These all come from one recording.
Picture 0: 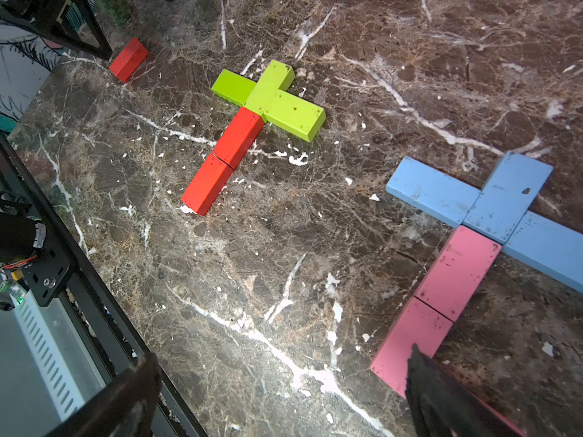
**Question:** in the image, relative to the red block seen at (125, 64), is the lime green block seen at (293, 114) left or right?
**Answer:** right

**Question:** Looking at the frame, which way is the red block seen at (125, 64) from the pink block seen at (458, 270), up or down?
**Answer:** up

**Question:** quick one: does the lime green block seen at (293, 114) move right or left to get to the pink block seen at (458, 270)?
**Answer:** right

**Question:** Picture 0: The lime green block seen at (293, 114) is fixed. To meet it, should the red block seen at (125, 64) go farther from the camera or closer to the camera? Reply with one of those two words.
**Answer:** closer

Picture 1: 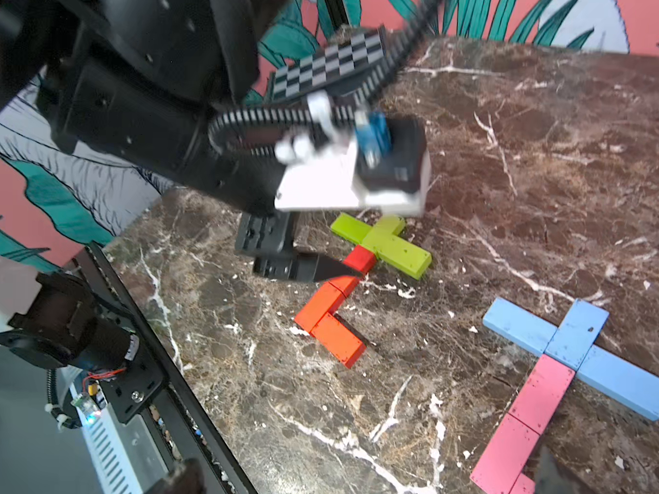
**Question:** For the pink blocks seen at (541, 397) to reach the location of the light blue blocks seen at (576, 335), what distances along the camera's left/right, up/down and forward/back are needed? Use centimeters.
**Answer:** right by 3.9, up by 4.7, forward by 1.5

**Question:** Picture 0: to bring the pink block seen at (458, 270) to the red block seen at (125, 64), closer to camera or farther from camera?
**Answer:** farther

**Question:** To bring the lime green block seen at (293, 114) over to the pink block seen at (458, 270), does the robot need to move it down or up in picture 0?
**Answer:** down

